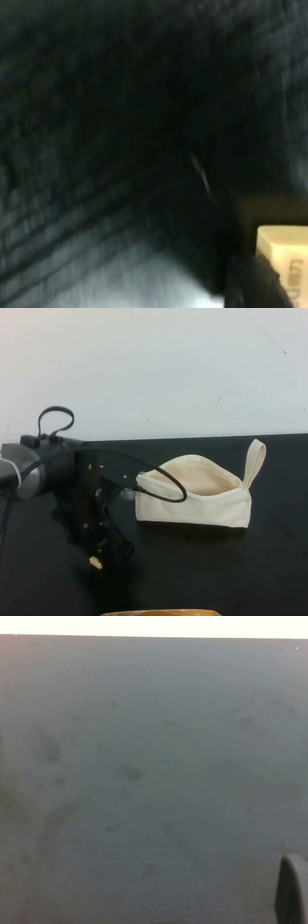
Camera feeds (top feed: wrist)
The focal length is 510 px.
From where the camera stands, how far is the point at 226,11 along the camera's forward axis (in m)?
0.116

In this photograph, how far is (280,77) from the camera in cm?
12.2

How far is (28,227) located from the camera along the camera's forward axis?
0.126 metres

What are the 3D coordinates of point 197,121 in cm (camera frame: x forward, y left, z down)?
(12.2, -1.0, -0.8)

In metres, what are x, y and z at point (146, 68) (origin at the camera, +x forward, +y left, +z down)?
(0.117, 0.002, -0.019)

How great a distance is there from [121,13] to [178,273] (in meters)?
0.065

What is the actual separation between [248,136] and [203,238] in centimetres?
2.8

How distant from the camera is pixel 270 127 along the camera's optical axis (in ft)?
0.406

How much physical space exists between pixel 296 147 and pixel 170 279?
0.147ft

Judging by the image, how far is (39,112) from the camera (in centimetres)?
11.7

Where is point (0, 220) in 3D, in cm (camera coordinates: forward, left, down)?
(12.5, 3.8, 1.6)

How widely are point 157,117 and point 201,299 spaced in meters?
0.049

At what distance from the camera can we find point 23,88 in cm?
11.5

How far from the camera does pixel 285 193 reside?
5.04 inches

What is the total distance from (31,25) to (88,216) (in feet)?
0.154

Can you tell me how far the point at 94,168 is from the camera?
122mm

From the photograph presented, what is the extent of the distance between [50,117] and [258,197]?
54 mm

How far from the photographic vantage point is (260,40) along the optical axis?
11.9 centimetres
